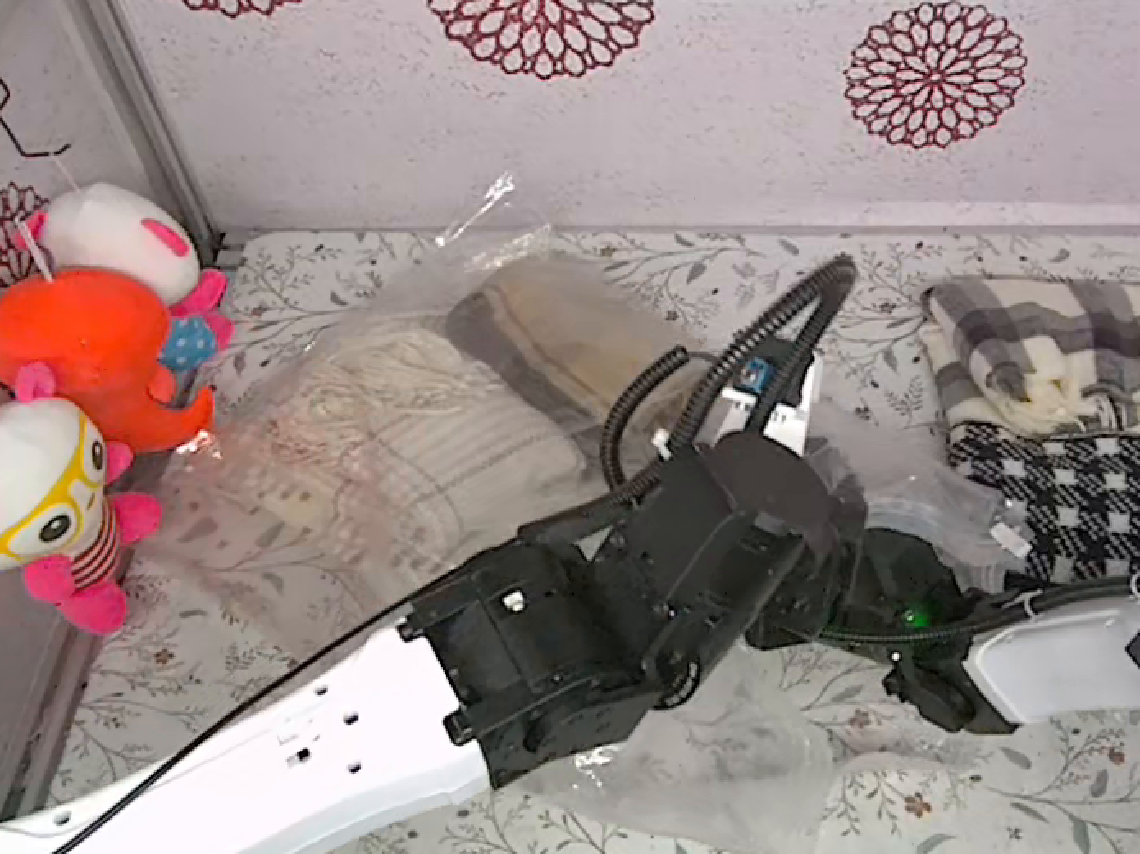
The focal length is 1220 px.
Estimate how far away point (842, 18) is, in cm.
109.8
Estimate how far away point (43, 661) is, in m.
0.995
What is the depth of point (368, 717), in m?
0.452
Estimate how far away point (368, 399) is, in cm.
98.8
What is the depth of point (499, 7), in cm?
108.0
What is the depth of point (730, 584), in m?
0.499
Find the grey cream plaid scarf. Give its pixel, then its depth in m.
(1130, 359), 1.061 m
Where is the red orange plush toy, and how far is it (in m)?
(100, 335), 0.901 m
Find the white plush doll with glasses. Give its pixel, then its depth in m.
(20, 487), 0.801 m
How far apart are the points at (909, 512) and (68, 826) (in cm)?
46.8
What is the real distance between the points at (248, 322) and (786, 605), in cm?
75.5
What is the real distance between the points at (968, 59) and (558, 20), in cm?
37.8
